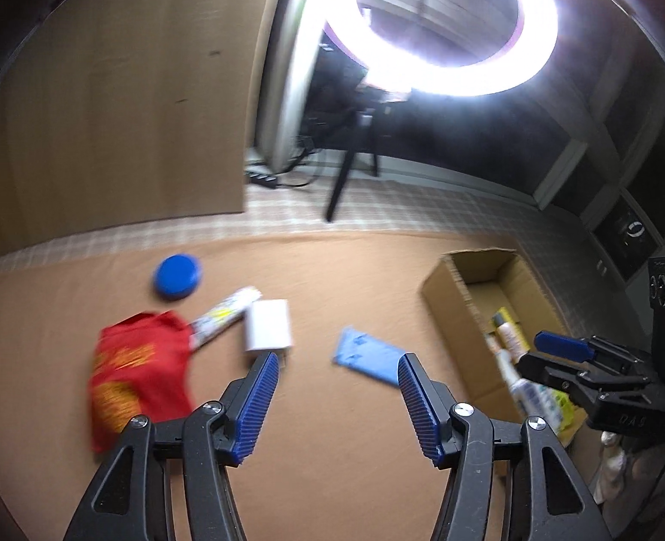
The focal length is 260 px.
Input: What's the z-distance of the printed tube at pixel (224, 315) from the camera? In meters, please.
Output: About 0.224 m
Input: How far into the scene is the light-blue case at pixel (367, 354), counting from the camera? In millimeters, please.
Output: About 238 mm
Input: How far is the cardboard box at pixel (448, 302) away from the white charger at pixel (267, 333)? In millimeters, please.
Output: About 183 mm
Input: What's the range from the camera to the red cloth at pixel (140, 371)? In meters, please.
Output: About 0.138 m
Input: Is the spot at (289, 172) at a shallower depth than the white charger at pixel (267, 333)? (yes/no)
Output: No
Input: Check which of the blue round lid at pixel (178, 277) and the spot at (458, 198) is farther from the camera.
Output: The spot at (458, 198)
